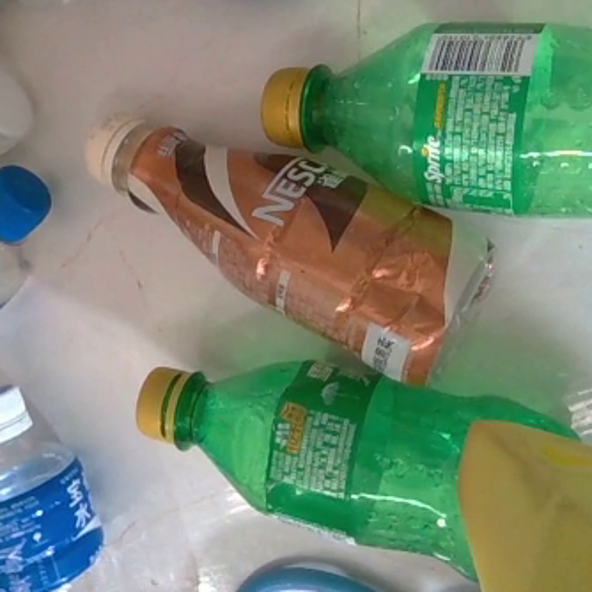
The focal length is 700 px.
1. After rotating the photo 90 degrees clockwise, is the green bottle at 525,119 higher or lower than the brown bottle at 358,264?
Lower.
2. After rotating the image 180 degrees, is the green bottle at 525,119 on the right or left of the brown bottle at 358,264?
Left.
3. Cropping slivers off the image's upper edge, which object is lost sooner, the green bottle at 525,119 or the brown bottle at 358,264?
The green bottle.
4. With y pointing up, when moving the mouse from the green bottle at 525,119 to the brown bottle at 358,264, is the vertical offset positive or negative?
Negative.
